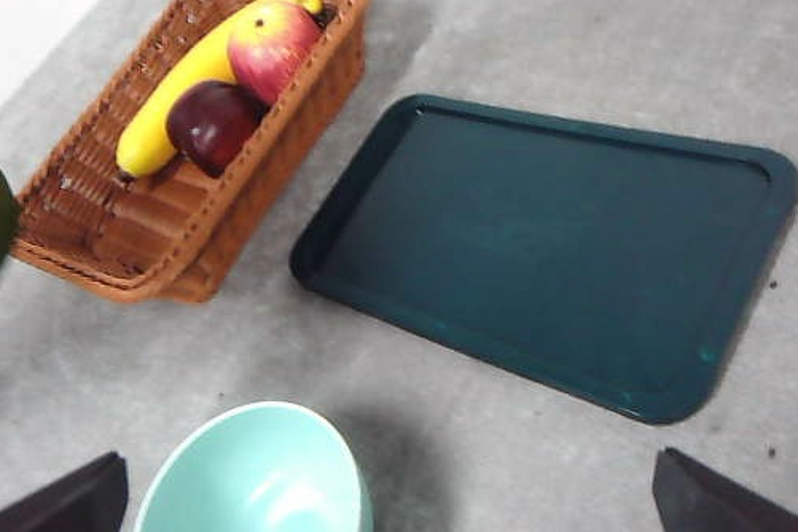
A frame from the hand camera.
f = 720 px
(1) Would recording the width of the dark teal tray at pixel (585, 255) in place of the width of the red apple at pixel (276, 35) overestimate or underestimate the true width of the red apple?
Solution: overestimate
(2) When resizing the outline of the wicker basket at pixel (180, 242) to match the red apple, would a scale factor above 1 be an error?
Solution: yes
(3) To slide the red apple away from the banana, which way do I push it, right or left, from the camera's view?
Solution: right
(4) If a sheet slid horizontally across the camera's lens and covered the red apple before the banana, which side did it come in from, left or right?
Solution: right
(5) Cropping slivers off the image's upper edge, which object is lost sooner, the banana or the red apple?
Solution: the red apple
